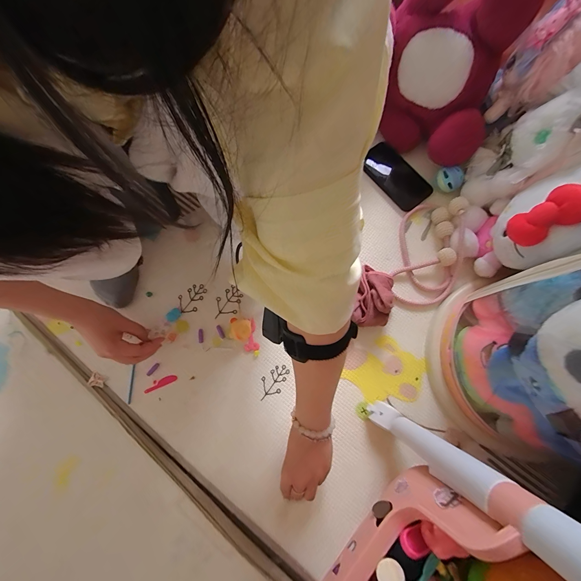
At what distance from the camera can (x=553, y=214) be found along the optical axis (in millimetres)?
332

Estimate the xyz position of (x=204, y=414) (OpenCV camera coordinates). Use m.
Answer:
(-0.143, 0.206, 0.452)

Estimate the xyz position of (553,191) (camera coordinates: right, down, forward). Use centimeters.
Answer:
(32.5, -12.3, 33.6)

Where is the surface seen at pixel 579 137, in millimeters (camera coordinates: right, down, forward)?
(380, -201, 357)

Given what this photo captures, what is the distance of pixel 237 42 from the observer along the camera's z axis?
0.310 ft

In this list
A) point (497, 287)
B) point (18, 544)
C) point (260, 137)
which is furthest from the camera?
point (18, 544)

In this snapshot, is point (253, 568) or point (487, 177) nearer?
point (253, 568)

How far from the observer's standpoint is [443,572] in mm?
247

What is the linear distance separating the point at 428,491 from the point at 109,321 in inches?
18.18

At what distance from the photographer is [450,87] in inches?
18.65

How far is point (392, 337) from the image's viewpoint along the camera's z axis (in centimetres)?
47.0

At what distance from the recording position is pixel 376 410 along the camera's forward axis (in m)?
0.42

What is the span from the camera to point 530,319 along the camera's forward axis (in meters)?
0.32

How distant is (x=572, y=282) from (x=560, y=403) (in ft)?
0.46

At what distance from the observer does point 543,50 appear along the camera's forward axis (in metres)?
0.40

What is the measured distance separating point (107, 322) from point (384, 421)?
1.450ft

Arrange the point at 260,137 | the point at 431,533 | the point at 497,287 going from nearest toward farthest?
1. the point at 260,137
2. the point at 431,533
3. the point at 497,287

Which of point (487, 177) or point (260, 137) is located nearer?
point (260, 137)

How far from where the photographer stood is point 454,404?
43.3 cm

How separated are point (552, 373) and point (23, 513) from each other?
0.74m

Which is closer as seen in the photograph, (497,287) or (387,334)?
(497,287)

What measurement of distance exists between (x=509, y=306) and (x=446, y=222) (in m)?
0.21

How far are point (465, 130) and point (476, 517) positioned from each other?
0.53m
